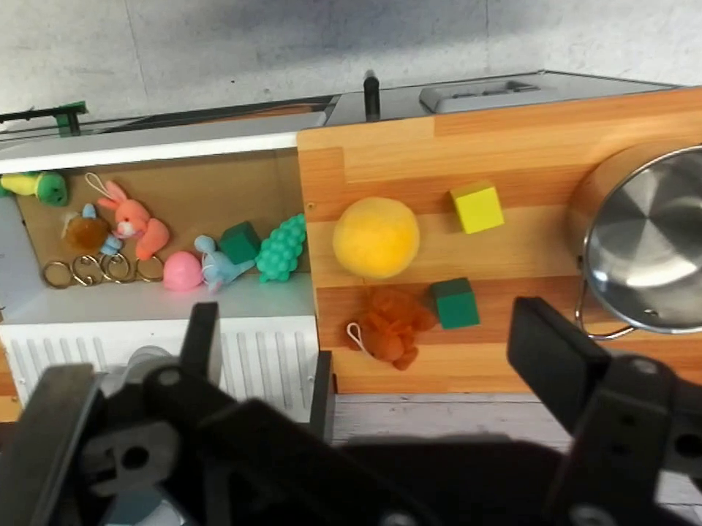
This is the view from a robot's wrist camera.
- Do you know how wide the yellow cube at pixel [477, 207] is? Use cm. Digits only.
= 3.1
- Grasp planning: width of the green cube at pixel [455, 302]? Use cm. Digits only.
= 3.3
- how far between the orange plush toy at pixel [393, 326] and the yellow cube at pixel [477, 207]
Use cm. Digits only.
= 11.4
